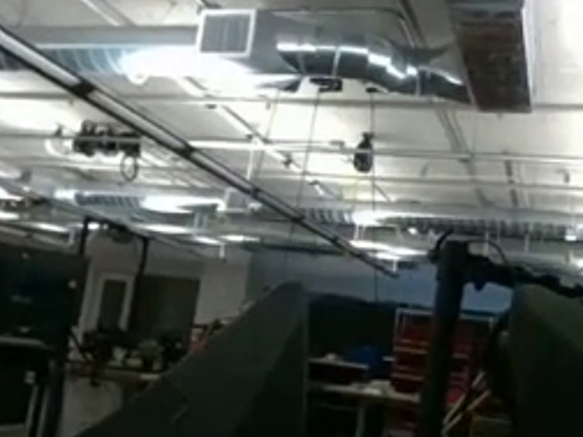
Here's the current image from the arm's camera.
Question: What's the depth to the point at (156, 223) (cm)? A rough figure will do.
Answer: The depth of the point at (156, 223) is 541 cm.

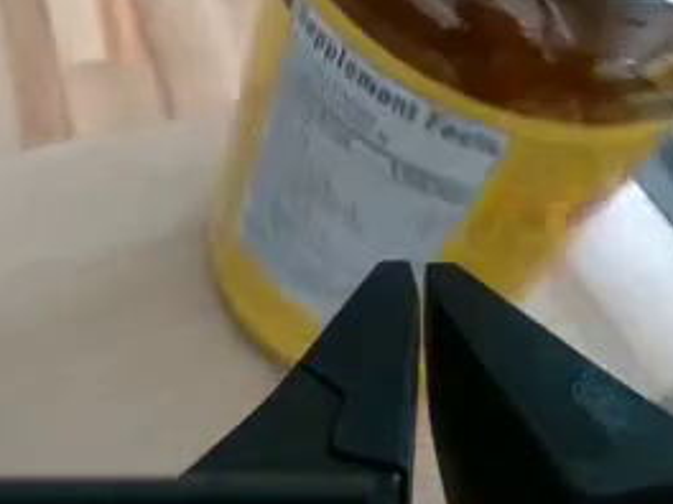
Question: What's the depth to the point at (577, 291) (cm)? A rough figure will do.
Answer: The depth of the point at (577, 291) is 22 cm.

